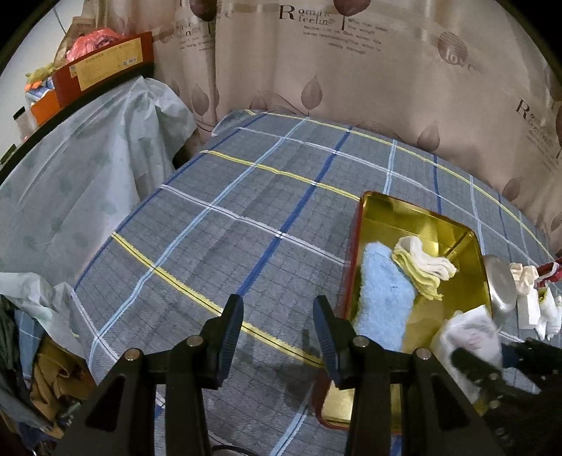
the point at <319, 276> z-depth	0.215 meters
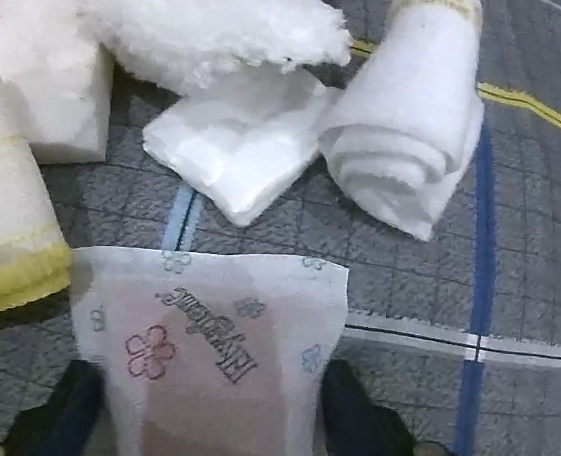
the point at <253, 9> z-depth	0.100 meters
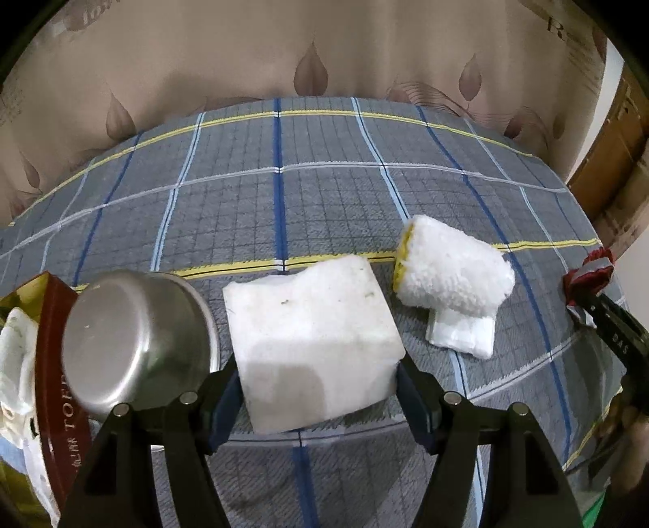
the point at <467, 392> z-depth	0.126 meters
